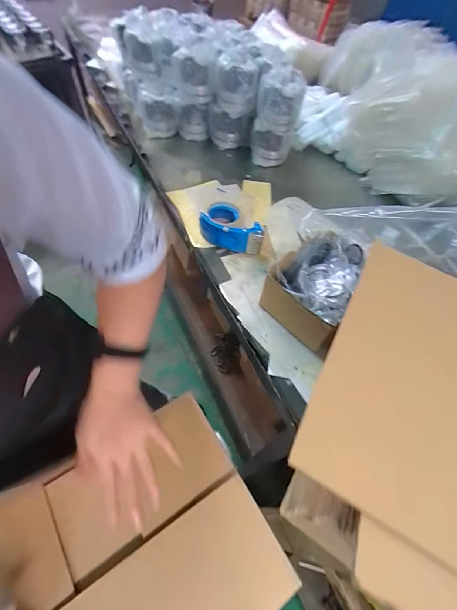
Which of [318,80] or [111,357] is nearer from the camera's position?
[111,357]

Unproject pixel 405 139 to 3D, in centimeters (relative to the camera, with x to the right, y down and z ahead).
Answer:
(44.1, -41.1, 72.6)

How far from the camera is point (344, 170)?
36.85 inches

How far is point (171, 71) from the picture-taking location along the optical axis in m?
0.869

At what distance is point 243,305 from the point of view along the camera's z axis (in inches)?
23.10

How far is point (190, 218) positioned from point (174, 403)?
0.449 m

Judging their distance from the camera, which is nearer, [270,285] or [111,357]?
[111,357]

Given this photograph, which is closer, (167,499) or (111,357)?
(111,357)

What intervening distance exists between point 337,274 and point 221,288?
0.229m

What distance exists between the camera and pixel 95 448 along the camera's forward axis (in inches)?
13.98

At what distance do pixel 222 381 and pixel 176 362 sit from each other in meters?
0.475

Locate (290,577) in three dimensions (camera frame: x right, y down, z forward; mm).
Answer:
(89, 394, 422)

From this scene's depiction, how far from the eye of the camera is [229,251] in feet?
2.182

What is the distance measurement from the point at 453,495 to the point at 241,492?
29.6cm

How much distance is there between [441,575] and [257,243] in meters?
0.549

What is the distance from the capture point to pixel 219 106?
0.859 meters

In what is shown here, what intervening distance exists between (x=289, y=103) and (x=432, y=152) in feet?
1.192

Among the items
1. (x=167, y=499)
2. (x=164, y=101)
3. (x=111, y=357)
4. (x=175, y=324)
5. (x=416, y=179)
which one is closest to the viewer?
(x=111, y=357)

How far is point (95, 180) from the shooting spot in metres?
0.235

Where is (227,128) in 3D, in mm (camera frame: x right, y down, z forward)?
(-2, -539, 890)

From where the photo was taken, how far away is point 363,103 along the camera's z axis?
0.744 m

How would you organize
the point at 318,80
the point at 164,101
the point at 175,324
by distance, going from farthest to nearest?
1. the point at 175,324
2. the point at 318,80
3. the point at 164,101

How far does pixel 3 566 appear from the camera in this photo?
0.420m
